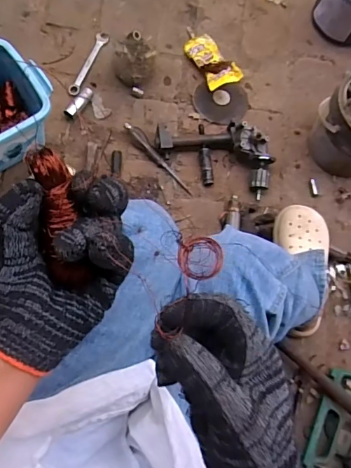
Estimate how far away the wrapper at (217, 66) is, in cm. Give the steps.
Edges: (195, 36), (226, 84)
Actual size parallel to the image plane ≈ 12.9 cm
Apparent size = sqrt((226 - 195)^2 + (84 - 36)^2) = 57 px
Focal length ≈ 440 px
Depth = focal length * actual size / apparent size = 440 * 12.9 / 57 = 99.6 cm
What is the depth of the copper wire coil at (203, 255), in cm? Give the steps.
Edges: (177, 258), (223, 258)
Actual size parallel to the image plane ≈ 3.6 cm
Apparent size = 223 - 177 = 46 px
Depth = focal length * actual size / apparent size = 440 * 3.6 / 46 = 34.4 cm
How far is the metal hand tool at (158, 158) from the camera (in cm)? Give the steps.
Edges: (130, 124), (187, 193)
Actual size parallel to the image plane ≈ 18.9 cm
Apparent size = sqrt((187 - 130)^2 + (193 - 124)^2) = 89 px
Depth = focal length * actual size / apparent size = 440 * 18.9 / 89 = 93.4 cm
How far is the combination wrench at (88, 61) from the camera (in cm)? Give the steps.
Edges: (105, 33), (71, 96)
Actual size parallel to the image plane ≈ 15.8 cm
Apparent size = sqrt((105 - 71)^2 + (96 - 33)^2) = 72 px
Depth = focal length * actual size / apparent size = 440 * 15.8 / 72 = 96.6 cm
